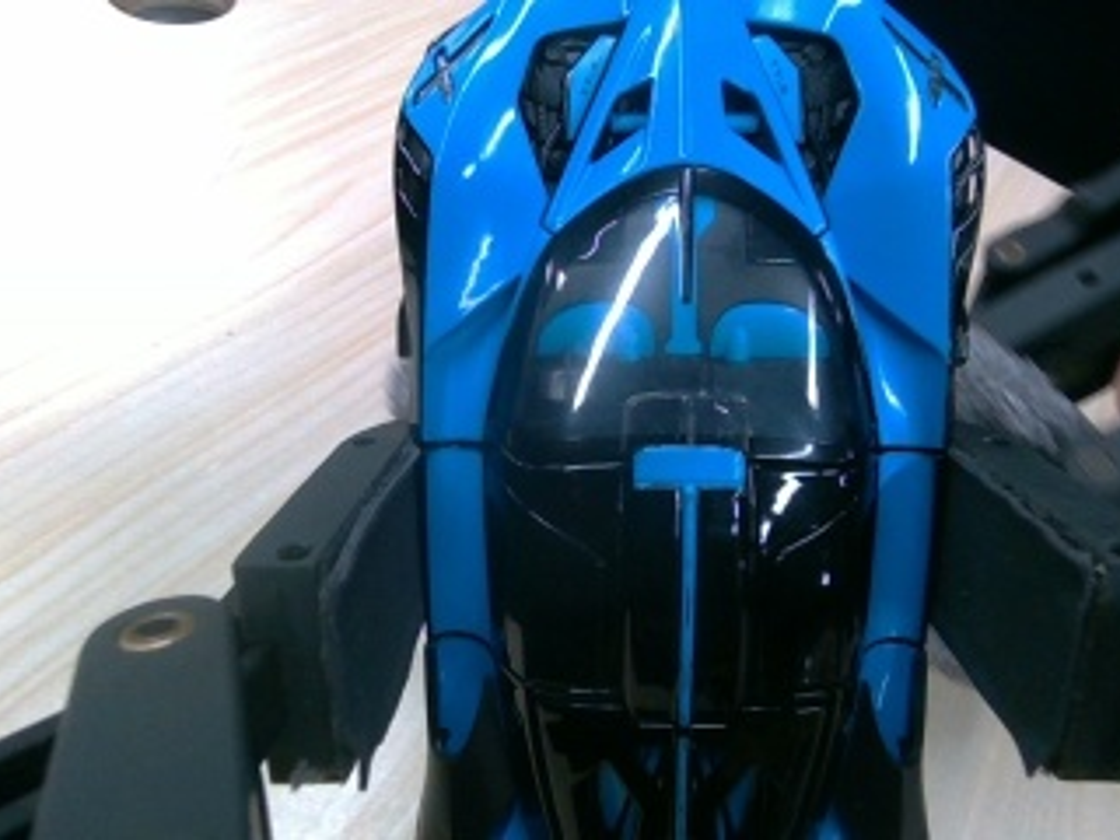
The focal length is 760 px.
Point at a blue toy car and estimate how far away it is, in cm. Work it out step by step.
Pixel: (694, 166)
Opposite edges: (414, 418), (946, 418)
Apparent size = 946 - 414 = 532 px
Real size ~ 5.8 cm
Distance = focal length * real size / apparent size = 760 * 5.8 / 532 = 8.3 cm
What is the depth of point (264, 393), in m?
0.216
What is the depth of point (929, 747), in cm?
19.7
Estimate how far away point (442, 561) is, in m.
0.083
